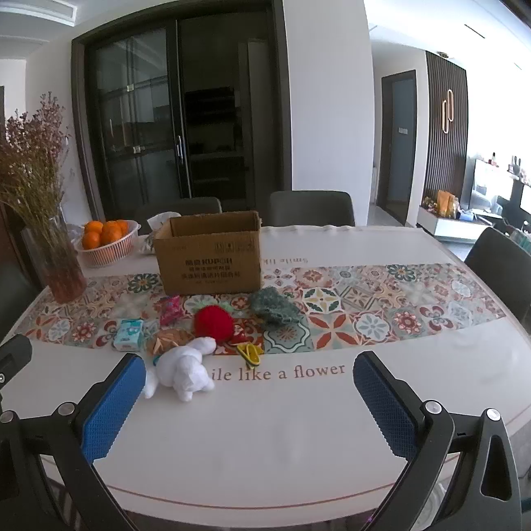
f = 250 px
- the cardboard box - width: 23.0 cm
